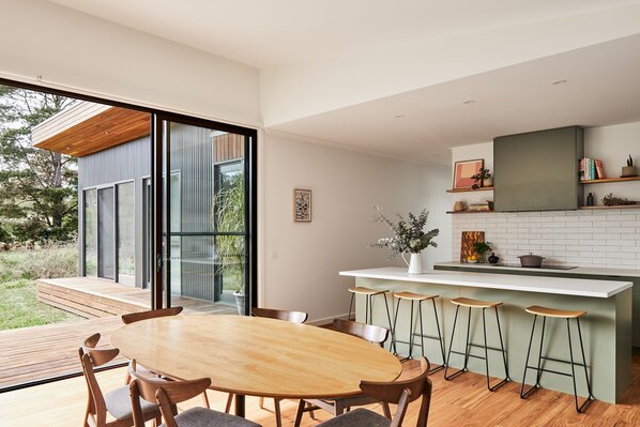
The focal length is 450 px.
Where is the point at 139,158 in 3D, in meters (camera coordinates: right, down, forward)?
(-2.93, -0.89, 7.36)

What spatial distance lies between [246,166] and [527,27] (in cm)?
337

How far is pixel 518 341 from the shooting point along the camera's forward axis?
4.00 m

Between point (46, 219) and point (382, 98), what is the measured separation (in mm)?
4278

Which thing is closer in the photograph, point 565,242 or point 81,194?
point 565,242

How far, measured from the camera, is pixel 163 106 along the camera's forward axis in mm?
4490

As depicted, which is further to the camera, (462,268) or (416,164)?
(416,164)

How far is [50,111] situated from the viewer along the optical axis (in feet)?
17.9

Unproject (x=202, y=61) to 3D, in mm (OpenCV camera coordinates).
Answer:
(-1255, -1628, 4842)

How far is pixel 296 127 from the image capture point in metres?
5.50

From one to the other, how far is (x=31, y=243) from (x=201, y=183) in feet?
7.08

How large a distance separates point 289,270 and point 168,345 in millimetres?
3477

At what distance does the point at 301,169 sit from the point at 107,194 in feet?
12.1

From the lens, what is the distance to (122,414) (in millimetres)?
2206

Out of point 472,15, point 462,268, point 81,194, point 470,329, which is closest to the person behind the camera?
point 472,15

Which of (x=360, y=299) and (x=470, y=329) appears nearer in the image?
(x=470, y=329)

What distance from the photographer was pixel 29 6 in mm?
3625

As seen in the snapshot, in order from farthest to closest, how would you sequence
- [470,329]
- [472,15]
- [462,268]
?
[462,268], [470,329], [472,15]

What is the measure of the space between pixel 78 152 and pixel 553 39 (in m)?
6.76

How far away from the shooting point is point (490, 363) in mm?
4155

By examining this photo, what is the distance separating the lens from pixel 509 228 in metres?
6.34

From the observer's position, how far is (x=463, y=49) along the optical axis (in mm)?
3626

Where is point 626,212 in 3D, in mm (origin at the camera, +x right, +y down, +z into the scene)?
(3647, -13, 5375)
